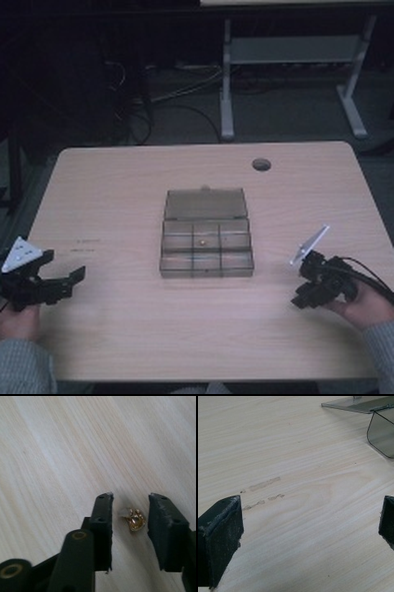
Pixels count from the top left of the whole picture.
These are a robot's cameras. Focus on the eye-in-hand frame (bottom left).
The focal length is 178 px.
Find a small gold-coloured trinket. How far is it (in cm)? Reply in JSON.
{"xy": [135, 519], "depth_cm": 11.3}
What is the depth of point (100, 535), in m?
0.072
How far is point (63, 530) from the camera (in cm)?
12.2
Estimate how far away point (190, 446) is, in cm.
11.4
